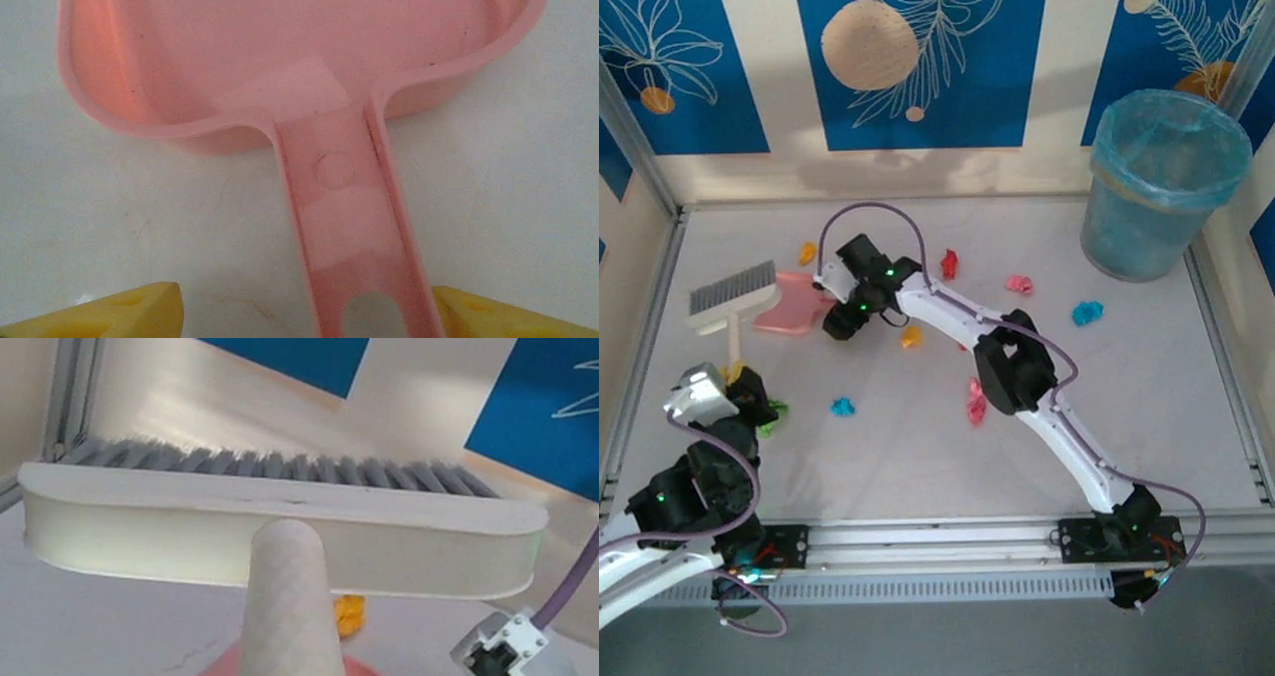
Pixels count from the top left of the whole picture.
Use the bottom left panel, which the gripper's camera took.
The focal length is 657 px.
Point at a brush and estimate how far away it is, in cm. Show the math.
Location: (281, 515)
Endpoints: (24, 501), (540, 539)
Size in pixels = √((540 − 24)² + (539 − 501)²) = 517 px
Real size ≈ 14.4 cm
Depth = focal length × real size / size in pixels = 657 × 14.4 / 517 = 18.3 cm
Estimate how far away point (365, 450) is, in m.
0.66
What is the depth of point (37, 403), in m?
0.65
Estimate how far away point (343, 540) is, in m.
0.18
